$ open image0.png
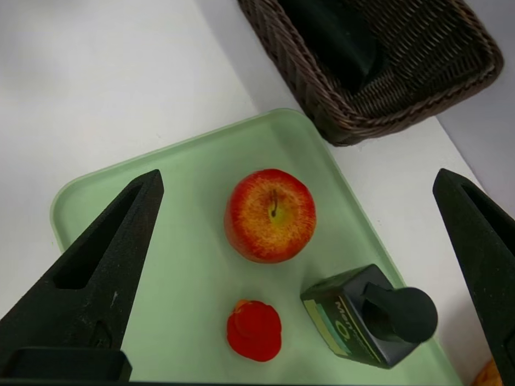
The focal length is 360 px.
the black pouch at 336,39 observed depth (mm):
376
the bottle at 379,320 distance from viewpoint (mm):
212
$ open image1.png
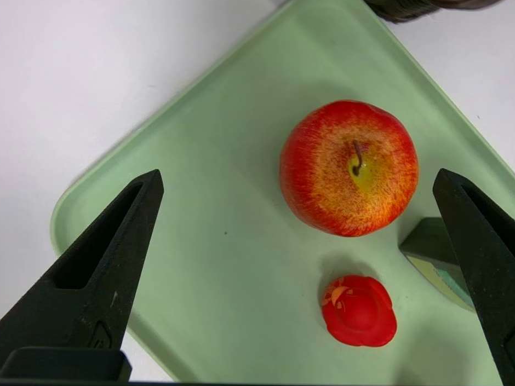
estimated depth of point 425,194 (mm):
255
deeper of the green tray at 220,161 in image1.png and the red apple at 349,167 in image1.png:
green tray
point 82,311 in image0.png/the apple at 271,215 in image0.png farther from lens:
apple at 271,215 in image0.png
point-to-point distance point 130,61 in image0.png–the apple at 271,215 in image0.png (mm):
237
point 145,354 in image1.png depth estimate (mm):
237
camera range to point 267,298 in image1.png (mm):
243
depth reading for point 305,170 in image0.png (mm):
373
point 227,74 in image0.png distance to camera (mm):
400
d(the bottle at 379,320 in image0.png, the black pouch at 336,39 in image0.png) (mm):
291
